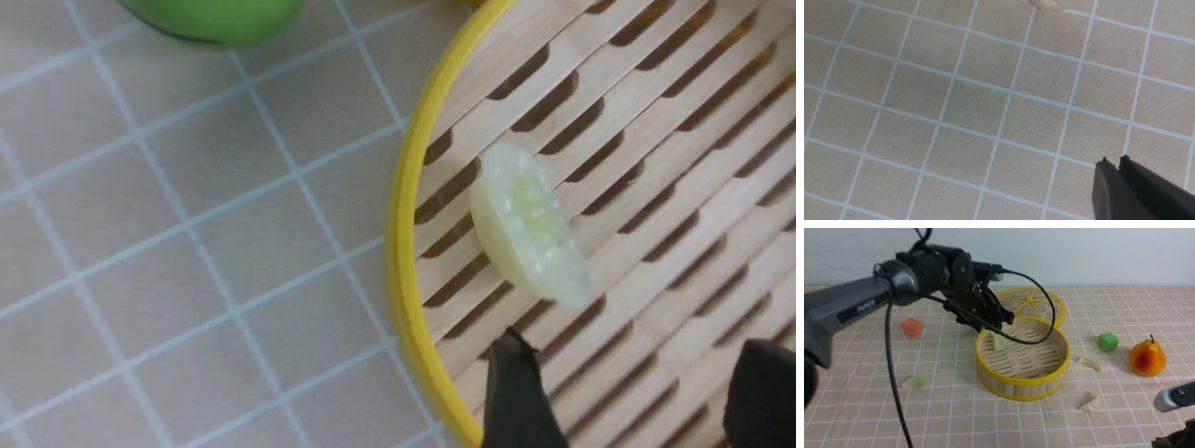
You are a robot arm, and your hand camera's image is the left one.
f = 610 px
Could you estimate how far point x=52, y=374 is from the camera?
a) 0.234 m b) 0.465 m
a)
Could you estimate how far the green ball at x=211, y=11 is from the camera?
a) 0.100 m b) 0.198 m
b)
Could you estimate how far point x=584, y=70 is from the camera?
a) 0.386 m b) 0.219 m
b)
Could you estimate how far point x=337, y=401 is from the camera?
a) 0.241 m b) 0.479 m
a)
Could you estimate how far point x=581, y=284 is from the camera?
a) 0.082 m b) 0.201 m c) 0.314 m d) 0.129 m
b)
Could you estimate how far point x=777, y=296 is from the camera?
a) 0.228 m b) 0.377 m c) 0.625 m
a)
